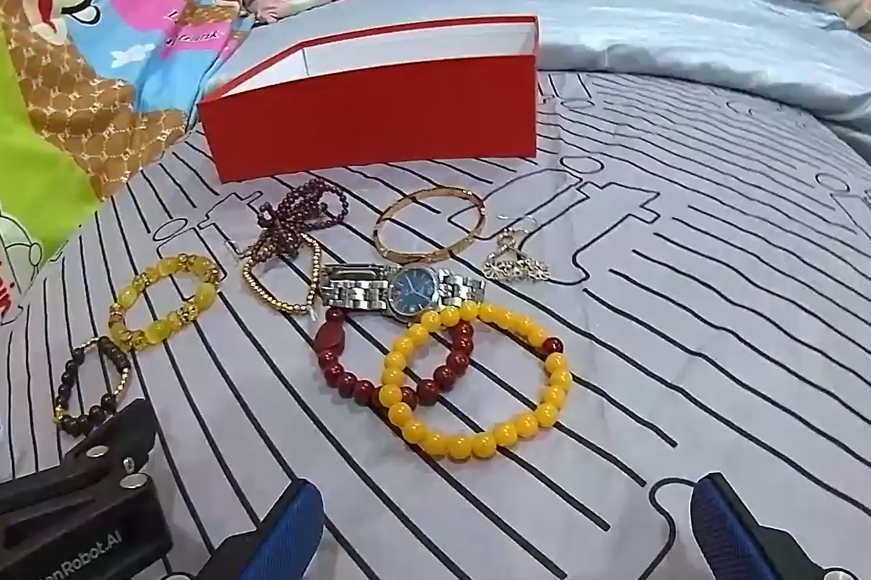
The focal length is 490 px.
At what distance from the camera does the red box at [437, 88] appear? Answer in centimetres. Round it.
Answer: 25 centimetres
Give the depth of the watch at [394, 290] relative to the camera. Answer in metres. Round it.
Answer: 0.19 metres
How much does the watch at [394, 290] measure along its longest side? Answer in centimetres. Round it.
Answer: 7 centimetres
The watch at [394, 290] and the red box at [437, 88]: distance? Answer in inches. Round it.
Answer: 5 inches
